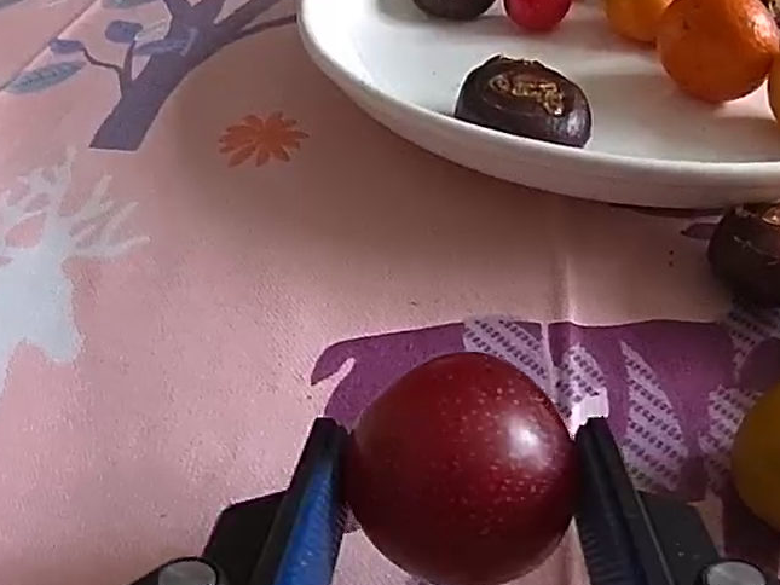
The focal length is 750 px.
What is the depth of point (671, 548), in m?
0.08
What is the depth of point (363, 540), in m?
0.15
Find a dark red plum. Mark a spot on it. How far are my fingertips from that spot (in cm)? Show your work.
Where the fingertips would meet: at (455, 451), depth: about 13.1 cm
Dark red plum: at (461, 468), depth: about 10.1 cm
Forward = object depth - fingertip depth = 10.1 - 13.1 = -3.0 cm
Right of the fingertips: about 0.1 cm
Down from the fingertips: about -0.5 cm
Straight-line distance = sqrt(forward^2 + right^2 + down^2) = sqrt((-3.0)^2 + 0.1^2 + (-0.5)^2) = 3.0 cm
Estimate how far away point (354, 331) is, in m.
0.20
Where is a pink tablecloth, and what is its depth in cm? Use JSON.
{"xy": [9, 380], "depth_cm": 17.9}
